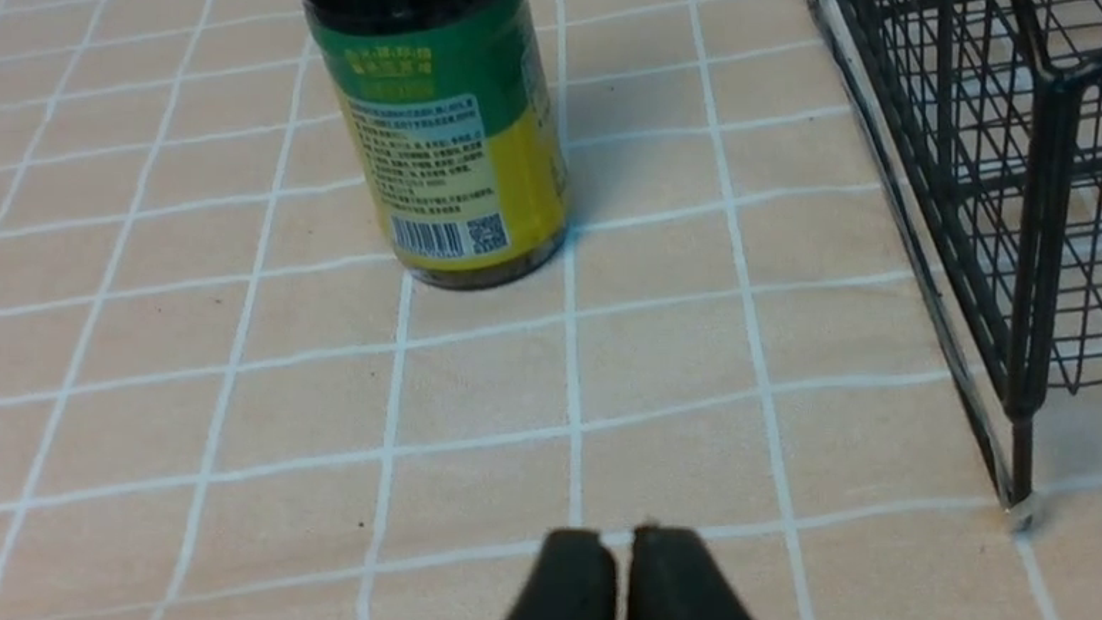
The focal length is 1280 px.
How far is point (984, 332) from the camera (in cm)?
29.5
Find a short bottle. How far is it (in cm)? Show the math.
Location: (434, 90)
Endpoints: (317, 46), (526, 2)
Size in pixels = √((526 - 317)² + (46 - 2)²) = 214 px
Actual size ≈ 5.2 cm
Depth = focal length × actual size / size in pixels = 1280 × 5.2 / 214 = 31.1 cm
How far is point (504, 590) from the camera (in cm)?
28.8
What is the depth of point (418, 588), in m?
0.292
